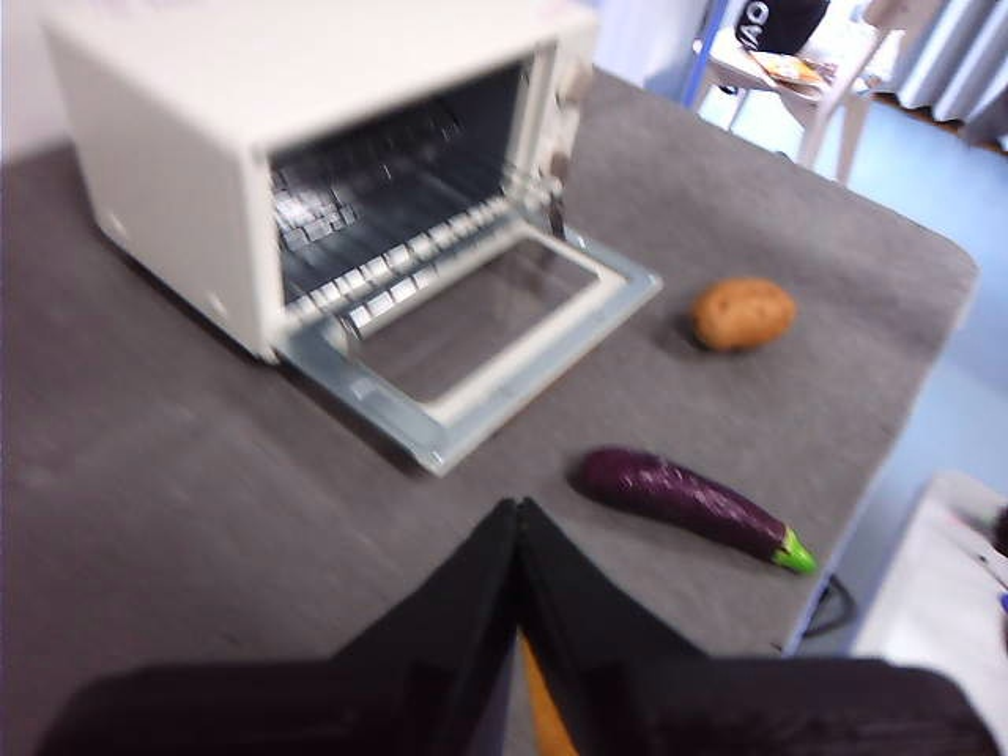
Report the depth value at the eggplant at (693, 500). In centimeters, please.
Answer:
48.4 centimeters.
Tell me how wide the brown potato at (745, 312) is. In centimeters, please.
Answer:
6.3 centimeters, roughly.
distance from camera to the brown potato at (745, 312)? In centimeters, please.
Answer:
That's 60.6 centimeters.
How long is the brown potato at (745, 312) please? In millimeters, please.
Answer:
My estimate is 91 millimeters.
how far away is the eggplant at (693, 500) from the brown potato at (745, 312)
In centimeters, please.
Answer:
19.9 centimeters
